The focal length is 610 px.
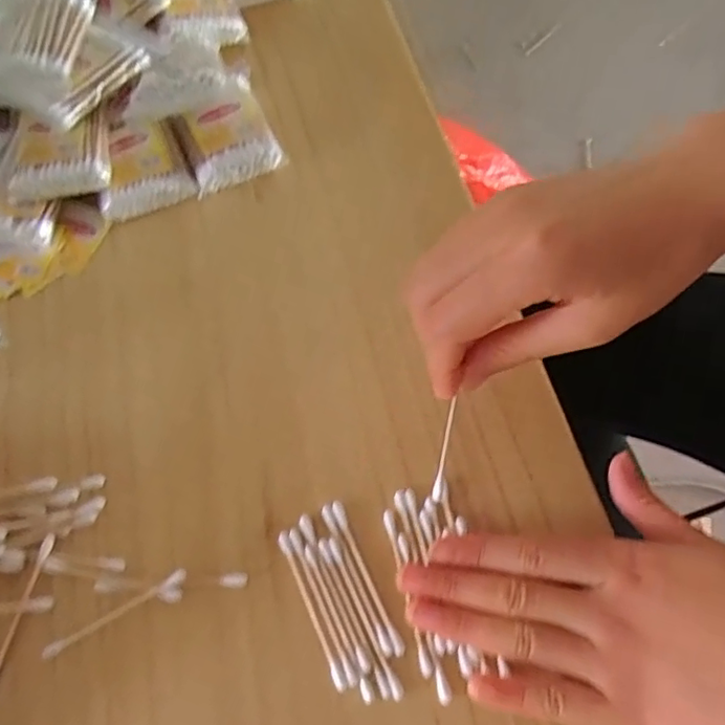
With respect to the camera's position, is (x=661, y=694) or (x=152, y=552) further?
(x=152, y=552)

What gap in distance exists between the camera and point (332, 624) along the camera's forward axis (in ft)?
0.89

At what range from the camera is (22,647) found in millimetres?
275

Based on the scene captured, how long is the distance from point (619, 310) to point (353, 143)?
0.23 m

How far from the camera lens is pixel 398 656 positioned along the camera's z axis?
266 mm

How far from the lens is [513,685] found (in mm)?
246

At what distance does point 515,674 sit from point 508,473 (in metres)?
0.09

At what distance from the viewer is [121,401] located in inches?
12.59

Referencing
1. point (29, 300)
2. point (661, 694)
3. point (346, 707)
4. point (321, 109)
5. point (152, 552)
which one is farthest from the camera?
point (321, 109)

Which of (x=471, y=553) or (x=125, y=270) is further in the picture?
(x=125, y=270)

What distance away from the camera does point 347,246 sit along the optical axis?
35.9 centimetres

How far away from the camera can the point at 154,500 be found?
0.30 meters

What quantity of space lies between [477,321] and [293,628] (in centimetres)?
16.2

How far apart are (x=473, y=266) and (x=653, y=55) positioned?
4.598 feet

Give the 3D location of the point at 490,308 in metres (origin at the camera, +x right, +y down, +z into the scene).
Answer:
(0.047, -0.020, 0.222)

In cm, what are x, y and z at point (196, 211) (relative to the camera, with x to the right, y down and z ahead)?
(-10.2, -9.3, 37.3)

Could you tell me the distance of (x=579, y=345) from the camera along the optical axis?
0.791 feet

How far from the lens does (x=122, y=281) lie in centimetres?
35.2

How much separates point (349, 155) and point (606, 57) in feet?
3.96

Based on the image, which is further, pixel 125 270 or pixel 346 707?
pixel 125 270

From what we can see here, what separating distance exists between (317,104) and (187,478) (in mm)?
265

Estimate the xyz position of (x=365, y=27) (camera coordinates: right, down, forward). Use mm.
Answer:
(2, -241, 439)

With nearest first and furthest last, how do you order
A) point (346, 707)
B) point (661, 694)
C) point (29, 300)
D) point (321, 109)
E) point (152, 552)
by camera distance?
1. point (661, 694)
2. point (346, 707)
3. point (152, 552)
4. point (29, 300)
5. point (321, 109)
